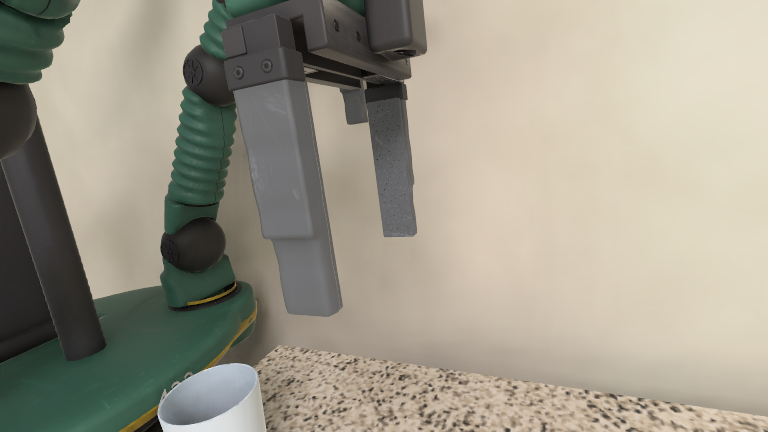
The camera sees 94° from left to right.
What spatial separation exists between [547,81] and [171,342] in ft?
2.188

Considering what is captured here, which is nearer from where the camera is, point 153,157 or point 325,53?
point 325,53

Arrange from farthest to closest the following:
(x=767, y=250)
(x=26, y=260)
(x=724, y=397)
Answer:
(x=26, y=260) → (x=724, y=397) → (x=767, y=250)

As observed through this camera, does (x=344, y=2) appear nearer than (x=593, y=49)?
Yes

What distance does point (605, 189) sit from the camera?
20.32 inches

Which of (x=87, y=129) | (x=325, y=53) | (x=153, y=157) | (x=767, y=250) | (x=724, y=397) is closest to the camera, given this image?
(x=325, y=53)

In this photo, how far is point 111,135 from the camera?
91.0 cm

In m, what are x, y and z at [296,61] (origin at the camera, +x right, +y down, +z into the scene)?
(-0.032, -0.057, 0.134)

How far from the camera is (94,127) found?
0.929 metres

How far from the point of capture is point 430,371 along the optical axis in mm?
488

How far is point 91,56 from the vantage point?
0.871 meters

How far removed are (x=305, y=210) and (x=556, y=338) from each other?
0.585 metres

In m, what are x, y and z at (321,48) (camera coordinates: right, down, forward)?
(-0.024, -0.064, 0.140)

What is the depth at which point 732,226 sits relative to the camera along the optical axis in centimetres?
47.0

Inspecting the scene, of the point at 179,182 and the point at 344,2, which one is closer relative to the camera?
the point at 344,2

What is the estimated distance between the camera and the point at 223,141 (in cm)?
59.9

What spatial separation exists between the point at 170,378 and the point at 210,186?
300 mm

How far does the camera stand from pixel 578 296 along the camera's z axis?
22.22 inches

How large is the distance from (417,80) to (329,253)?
0.495m

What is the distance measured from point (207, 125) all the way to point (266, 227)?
50.1 centimetres

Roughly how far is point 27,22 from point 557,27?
54.5cm

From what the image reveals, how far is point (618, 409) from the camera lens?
38.8 centimetres

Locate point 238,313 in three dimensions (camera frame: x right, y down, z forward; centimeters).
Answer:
(-26.2, 17.5, 65.4)
